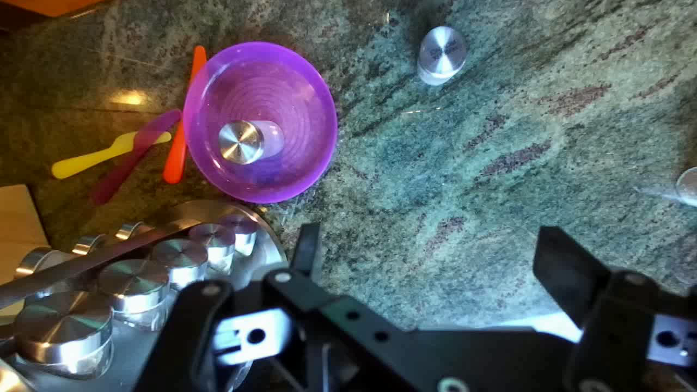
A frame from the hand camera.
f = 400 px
> the violet plate at (305, 164), width
Answer in a sentence.
To fit around the violet plate at (305, 164), the fingers should spread 18.5cm.
> Which one is less deep in the scene, the jar at (242, 142) or the violet plate at (305, 164)? Answer in a sentence.
Of the jar at (242, 142) and the violet plate at (305, 164), the camera is closer to the jar.
> Estimate, in the real 3D scene, the distance from the jar at (242, 142) to the violet plate at (305, 164). Answer in a sentence.
The straight-line distance between the jar at (242, 142) and the violet plate at (305, 164) is 10.1cm.
